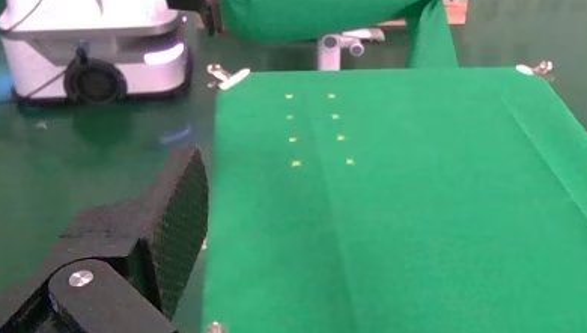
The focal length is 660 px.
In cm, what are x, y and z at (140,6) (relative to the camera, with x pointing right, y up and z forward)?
(-46.6, 49.6, 207.2)

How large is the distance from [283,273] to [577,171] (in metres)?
0.428

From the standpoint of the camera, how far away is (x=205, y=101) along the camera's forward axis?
2.091 metres

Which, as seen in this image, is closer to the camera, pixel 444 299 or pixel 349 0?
pixel 444 299

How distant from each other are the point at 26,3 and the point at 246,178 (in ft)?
4.365

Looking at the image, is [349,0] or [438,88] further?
[349,0]

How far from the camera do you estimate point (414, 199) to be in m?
0.842

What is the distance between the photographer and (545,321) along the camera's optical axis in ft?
2.194

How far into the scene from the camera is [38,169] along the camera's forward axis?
1832 millimetres

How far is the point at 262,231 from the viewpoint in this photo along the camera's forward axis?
81.4 cm

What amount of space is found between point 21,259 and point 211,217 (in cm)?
91.3

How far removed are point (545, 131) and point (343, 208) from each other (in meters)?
0.345

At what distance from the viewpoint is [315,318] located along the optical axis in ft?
2.301

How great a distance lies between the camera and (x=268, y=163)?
92.3cm

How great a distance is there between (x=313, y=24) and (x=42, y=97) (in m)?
0.983

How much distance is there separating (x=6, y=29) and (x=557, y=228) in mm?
1672

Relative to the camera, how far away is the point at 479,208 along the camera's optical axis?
2.684 ft

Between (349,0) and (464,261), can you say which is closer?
(464,261)

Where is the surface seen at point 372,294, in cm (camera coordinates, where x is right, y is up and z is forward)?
(8.8, -13.9, 72.1)

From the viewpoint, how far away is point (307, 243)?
0.790 m

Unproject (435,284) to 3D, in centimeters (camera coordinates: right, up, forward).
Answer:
(15.9, -13.0, 72.6)

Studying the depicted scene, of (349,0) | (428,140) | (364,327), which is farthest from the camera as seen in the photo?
(349,0)

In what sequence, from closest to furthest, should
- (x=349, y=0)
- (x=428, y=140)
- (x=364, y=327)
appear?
(x=364, y=327), (x=428, y=140), (x=349, y=0)
